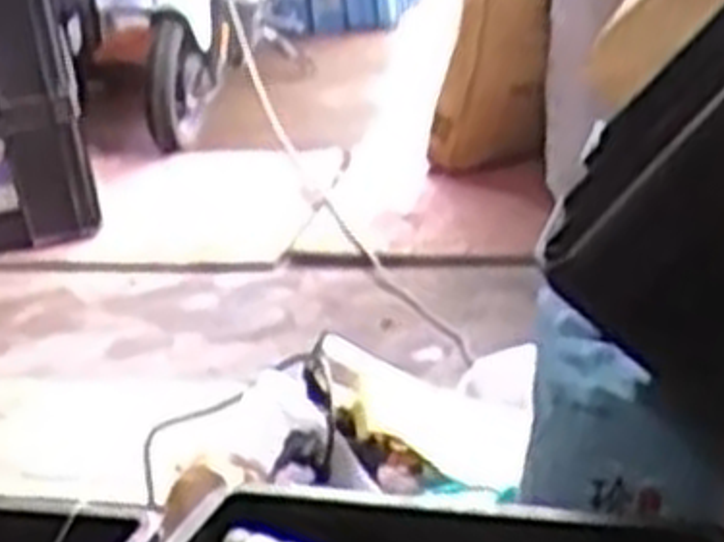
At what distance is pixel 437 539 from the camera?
1109 mm

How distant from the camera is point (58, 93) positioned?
111.54 inches

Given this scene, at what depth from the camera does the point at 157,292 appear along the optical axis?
2.616 meters

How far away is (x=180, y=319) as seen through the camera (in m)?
2.527

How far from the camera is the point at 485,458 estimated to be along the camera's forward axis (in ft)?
4.631

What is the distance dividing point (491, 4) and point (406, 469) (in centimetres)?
162.5

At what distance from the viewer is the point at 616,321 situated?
1046 mm

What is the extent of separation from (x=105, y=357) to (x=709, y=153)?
1.494 m

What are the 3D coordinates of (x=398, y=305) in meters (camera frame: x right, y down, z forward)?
(0.060, 0.057, 2.409)

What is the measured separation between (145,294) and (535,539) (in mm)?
1622

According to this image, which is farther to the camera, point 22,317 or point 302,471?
point 22,317

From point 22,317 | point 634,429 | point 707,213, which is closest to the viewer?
point 707,213

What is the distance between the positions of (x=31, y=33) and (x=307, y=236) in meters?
0.669

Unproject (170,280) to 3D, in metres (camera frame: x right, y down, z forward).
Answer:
(-0.348, 0.018, 2.618)

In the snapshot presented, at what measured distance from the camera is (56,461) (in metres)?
2.055

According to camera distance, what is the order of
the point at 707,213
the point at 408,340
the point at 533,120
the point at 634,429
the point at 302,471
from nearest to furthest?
the point at 707,213, the point at 634,429, the point at 302,471, the point at 408,340, the point at 533,120

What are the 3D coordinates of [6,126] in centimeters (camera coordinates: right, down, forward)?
(-69.7, -28.4, 279.8)

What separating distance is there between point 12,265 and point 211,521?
5.781ft

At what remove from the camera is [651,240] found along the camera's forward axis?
104.6 centimetres

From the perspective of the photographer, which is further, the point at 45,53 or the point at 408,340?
the point at 45,53

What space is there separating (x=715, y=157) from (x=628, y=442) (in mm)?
266

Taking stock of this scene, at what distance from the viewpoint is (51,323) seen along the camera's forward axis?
8.226 ft

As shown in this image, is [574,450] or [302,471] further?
[302,471]
